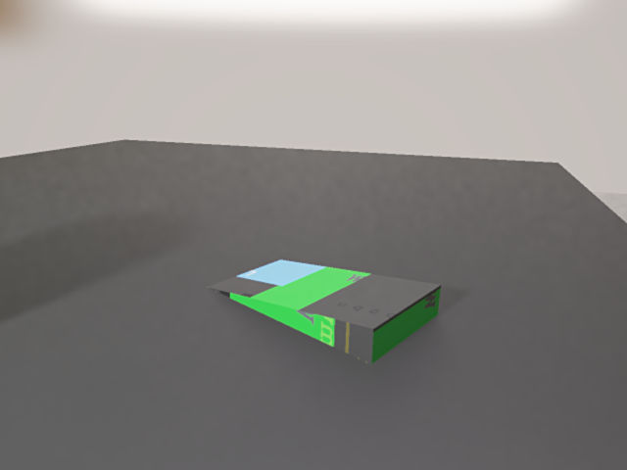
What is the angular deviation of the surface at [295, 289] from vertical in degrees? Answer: Approximately 82°
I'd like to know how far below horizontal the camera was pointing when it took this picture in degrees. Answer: Approximately 18°
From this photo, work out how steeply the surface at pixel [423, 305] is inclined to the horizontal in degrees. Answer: Approximately 90°
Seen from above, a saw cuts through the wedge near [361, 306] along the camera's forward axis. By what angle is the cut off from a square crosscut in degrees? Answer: Approximately 42°
